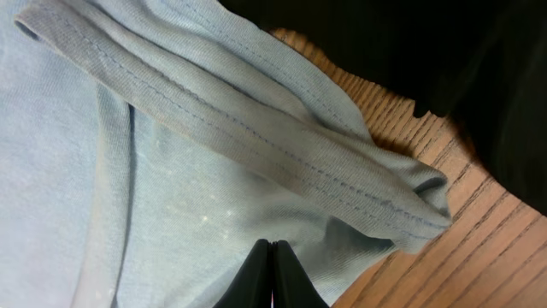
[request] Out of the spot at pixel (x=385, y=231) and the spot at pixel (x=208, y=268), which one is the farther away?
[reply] The spot at pixel (x=208, y=268)
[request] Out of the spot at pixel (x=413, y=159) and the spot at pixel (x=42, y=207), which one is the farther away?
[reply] The spot at pixel (x=42, y=207)
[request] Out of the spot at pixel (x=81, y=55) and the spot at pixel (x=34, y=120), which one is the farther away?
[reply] The spot at pixel (x=34, y=120)
